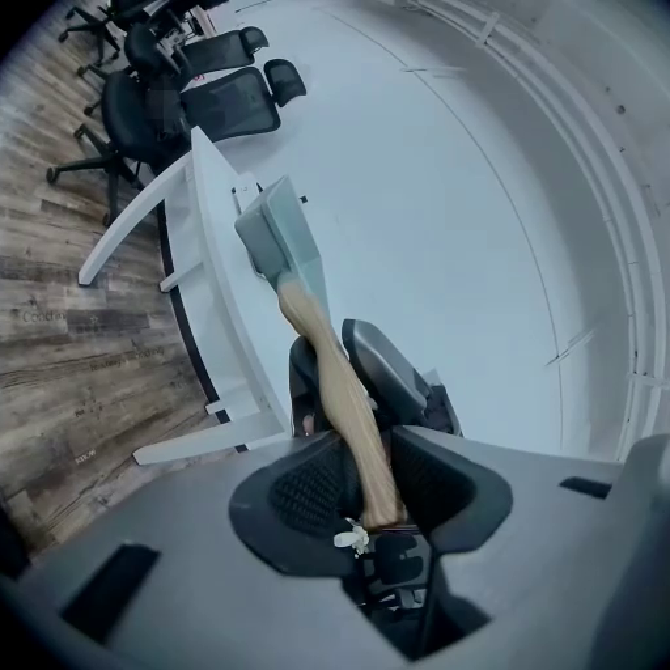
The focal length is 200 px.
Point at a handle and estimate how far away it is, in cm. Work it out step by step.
Pixel: (348, 410)
Endpoints: (323, 408), (363, 392)
Size in the image = √((363 - 323)² + (408 - 392)²) = 43 px
True size ≈ 2.3 cm
Distance from the camera = focal length · true size / size in the image = 200 · 2.3 / 43 = 10.7 cm
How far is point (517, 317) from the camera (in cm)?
103.5
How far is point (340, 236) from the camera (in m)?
0.962
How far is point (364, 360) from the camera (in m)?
0.103
